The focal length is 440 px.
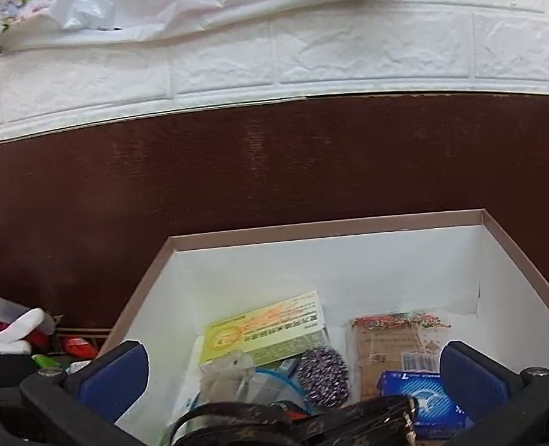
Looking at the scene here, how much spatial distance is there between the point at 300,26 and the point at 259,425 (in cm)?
34.2

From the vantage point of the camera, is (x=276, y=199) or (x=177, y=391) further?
(x=276, y=199)

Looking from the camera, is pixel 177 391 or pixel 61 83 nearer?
pixel 177 391

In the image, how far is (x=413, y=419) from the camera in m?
0.253

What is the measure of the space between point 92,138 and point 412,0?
13.29 inches

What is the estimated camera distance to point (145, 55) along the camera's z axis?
407 mm

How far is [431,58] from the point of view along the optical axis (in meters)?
0.402

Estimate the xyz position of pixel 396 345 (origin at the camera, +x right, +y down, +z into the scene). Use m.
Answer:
(0.110, 0.111, 0.387)

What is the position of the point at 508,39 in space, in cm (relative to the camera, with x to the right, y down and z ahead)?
(23.8, -19.2, 39.0)

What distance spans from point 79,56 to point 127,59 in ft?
0.180

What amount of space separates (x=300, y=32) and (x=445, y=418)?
1.162ft

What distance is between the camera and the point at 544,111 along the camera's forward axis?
14.61 inches

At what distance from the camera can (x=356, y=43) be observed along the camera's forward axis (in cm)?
40.0

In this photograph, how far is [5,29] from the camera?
354 mm

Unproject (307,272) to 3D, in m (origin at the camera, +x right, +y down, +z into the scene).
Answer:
(0.031, 0.047, 0.426)

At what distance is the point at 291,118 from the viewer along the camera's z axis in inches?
15.50

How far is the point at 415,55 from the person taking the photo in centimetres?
40.2

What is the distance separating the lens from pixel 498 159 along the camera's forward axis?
1.280 feet

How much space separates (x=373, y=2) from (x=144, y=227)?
1.026 feet

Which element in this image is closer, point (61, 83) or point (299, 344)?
point (299, 344)

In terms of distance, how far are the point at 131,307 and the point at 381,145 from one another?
256 mm
